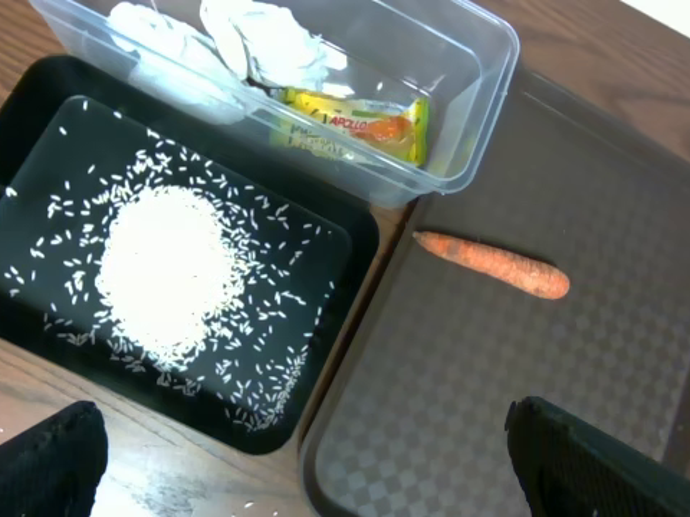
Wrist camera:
Suppose the carrot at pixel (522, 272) and a cup placed at the exact middle of the image trade positions. Which way does the carrot travel, right or left?
(a) right
(b) left
=> b
To keep clear of the carrot, should the operator jog the gripper to the right or left, as seen in the camera image?
(a) left
(b) right
=> a
